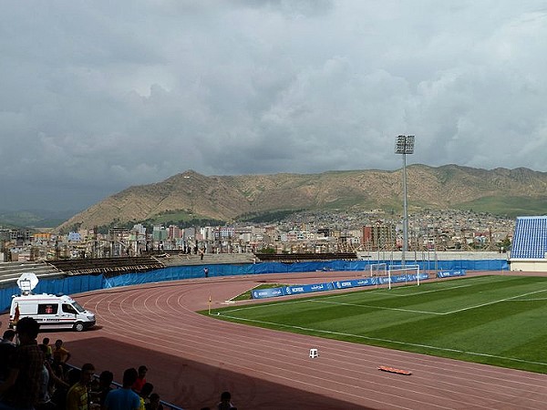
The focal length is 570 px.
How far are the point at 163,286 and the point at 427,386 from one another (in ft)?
161

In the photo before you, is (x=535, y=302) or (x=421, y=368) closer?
(x=421, y=368)

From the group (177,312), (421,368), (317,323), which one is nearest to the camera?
(421,368)

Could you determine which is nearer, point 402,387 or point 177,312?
point 402,387

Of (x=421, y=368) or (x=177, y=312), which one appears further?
(x=177, y=312)

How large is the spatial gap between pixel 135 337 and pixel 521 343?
20413 millimetres

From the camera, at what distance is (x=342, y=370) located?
76.7 ft

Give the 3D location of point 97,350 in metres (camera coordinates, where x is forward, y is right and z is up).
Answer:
(28.33, -8.84, -7.29)

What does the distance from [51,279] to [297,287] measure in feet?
84.4

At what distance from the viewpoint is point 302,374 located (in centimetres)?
2262

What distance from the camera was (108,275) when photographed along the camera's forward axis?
233 ft

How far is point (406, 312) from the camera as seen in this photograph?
4031 centimetres

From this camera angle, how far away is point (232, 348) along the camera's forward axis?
28.3 metres

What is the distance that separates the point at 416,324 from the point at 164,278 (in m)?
45.7

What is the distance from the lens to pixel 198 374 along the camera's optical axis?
22750mm

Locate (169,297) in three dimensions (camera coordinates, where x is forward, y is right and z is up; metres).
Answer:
(53.59, -9.90, -8.77)

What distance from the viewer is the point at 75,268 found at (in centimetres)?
6850

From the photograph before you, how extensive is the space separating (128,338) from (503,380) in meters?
19.7

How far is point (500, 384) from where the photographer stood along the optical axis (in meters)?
20.8

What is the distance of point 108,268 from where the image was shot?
7400 cm

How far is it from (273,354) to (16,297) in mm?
17059

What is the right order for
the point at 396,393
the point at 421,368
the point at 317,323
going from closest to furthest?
1. the point at 396,393
2. the point at 421,368
3. the point at 317,323

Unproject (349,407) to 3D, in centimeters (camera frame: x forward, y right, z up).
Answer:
(1823, 246, -654)
